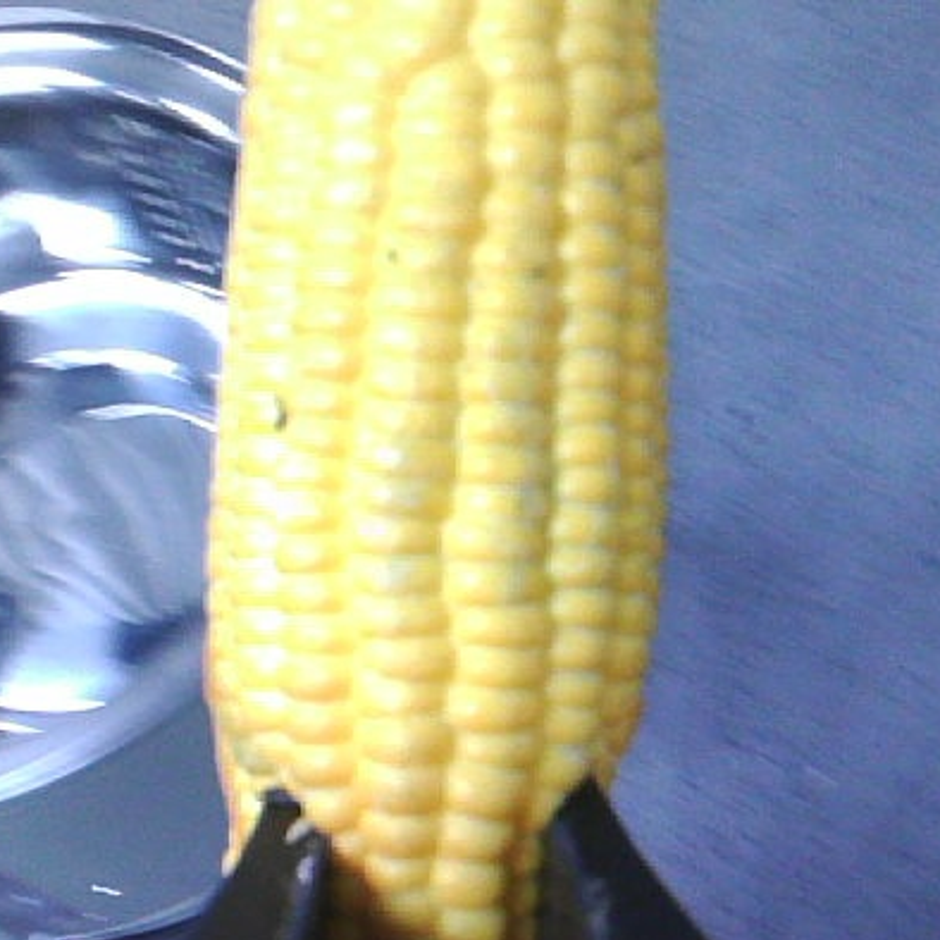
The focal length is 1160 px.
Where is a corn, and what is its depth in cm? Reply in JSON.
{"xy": [442, 435], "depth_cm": 10.2}
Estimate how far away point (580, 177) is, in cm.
10.5
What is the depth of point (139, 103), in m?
0.327
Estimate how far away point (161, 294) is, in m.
0.383
